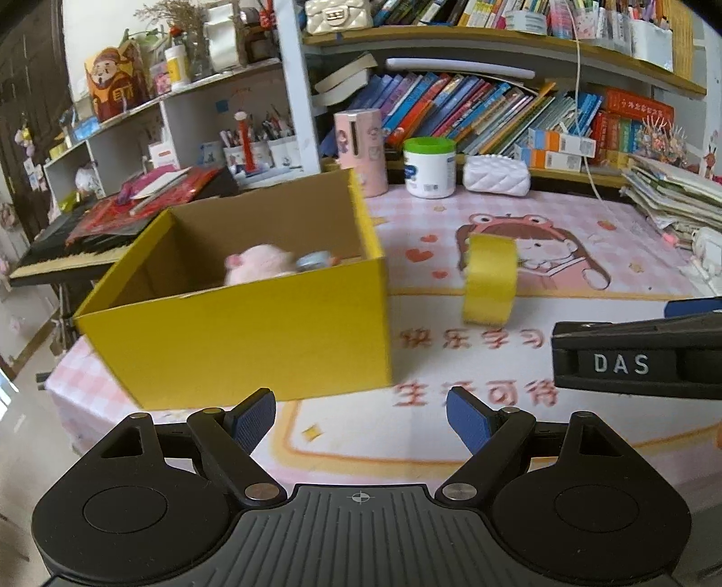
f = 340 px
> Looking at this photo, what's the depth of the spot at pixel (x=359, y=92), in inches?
24.6 in
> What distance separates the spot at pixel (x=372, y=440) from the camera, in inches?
9.2 in
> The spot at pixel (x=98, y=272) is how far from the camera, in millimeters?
562 mm
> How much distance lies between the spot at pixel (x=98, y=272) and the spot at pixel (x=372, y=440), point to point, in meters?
0.692 m
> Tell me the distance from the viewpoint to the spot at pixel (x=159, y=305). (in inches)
7.5 in
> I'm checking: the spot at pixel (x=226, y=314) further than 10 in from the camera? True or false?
False
